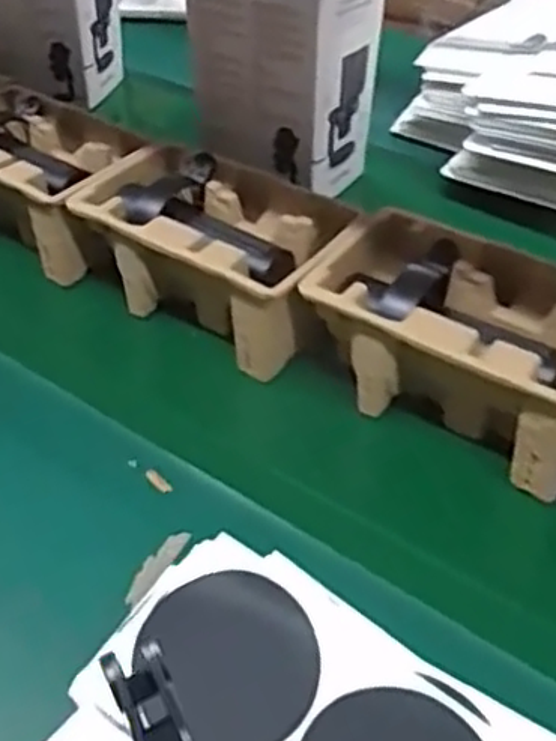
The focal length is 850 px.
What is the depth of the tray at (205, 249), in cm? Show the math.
Edges: (65, 200), (300, 298)
Actual size ≈ 22.6 cm
Apparent size = √((300 − 65)² + (298 − 200)²) = 255 px
Depth = focal length × actual size / apparent size = 850 × 22.6 / 255 = 75.3 cm
